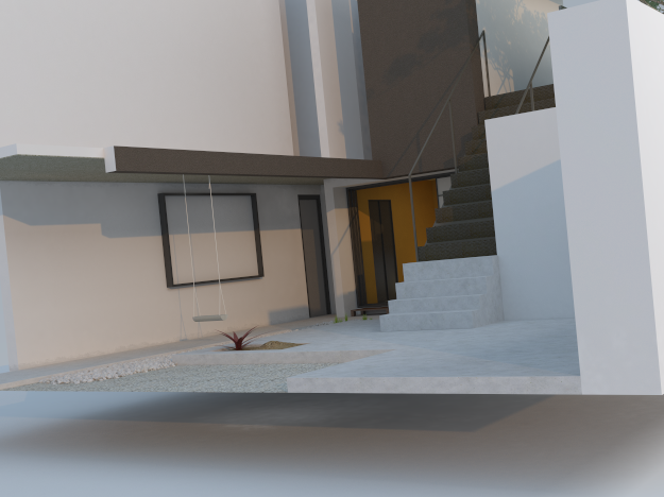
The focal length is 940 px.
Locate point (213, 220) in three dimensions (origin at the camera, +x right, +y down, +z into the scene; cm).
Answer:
(-172, -41, 1360)

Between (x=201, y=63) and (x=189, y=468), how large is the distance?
753 centimetres

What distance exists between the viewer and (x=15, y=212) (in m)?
10.9

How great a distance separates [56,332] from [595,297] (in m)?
7.44

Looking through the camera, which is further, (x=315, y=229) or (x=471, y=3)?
(x=315, y=229)

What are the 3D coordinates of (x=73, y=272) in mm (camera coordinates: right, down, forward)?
(-3170, 295, 11530)

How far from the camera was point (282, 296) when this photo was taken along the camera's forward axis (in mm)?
14771

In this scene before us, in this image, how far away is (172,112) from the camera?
13162 mm

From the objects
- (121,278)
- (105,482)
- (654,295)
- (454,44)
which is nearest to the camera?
(654,295)

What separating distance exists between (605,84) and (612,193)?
2.14 ft

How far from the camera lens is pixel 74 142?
1172 cm

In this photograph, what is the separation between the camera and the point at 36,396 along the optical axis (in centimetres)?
1394

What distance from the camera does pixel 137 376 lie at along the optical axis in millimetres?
9318

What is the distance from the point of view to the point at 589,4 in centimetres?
564

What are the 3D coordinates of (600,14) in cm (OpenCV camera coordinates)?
(160, -139, 560)

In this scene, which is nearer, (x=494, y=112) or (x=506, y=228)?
(x=506, y=228)

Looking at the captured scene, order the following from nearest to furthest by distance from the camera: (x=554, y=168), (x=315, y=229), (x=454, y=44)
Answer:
1. (x=554, y=168)
2. (x=454, y=44)
3. (x=315, y=229)

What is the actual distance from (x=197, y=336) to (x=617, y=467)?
306 inches

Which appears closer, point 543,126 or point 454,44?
point 543,126

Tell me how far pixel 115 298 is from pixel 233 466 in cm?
491

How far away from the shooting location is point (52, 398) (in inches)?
531

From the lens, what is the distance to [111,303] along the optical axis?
12.0 meters

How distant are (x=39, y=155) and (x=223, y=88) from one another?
5337 mm
